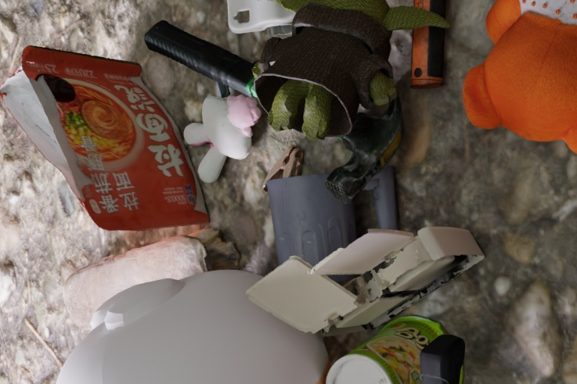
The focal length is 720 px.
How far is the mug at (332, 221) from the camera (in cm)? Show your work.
Opposite edges: (272, 223), (396, 211)
True size across the line of sight: about 12.1 cm
Size in the image = sqrt((396 - 272)^2 + (223 - 211)^2) = 125 px
Depth = focal length * true size / size in the image = 720 * 12.1 / 125 = 69.7 cm
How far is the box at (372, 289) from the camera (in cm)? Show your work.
Opposite edges: (264, 310), (474, 238)
True size across the line of sight: about 19.0 cm
Size in the image = sqrt((474 - 264)^2 + (310 - 238)^2) = 222 px
Depth = focal length * true size / size in the image = 720 * 19.0 / 222 = 61.6 cm
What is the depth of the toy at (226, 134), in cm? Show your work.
Opposite edges: (212, 95), (212, 182)
True size across the line of sight: about 9.6 cm
Size in the image = 182 - 95 = 87 px
Depth = focal length * true size / size in the image = 720 * 9.6 / 87 = 79.4 cm
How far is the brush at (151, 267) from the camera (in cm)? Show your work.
Opposite edges: (66, 310), (232, 243)
True size across the line of sight: about 21.5 cm
Size in the image = sqrt((232 - 66)^2 + (310 - 243)^2) = 179 px
Depth = focal length * true size / size in the image = 720 * 21.5 / 179 = 86.5 cm
